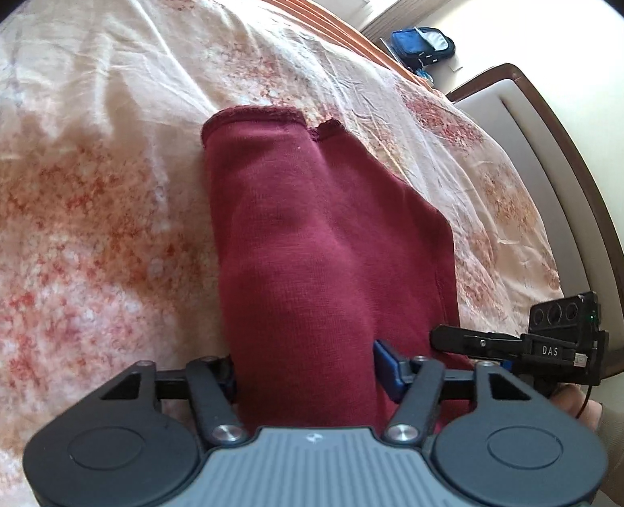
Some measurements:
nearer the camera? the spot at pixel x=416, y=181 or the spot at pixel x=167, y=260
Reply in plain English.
Between the spot at pixel x=167, y=260 and the spot at pixel x=416, y=181, the nearer to the camera turns out to be the spot at pixel x=167, y=260.
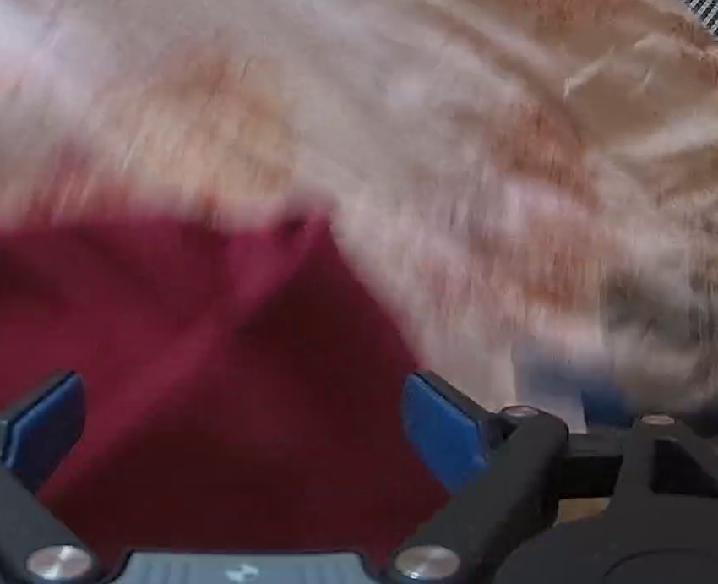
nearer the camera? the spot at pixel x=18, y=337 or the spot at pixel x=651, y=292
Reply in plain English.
Between the spot at pixel x=651, y=292 and the spot at pixel x=18, y=337, the nearer to the camera turns out to be the spot at pixel x=18, y=337.
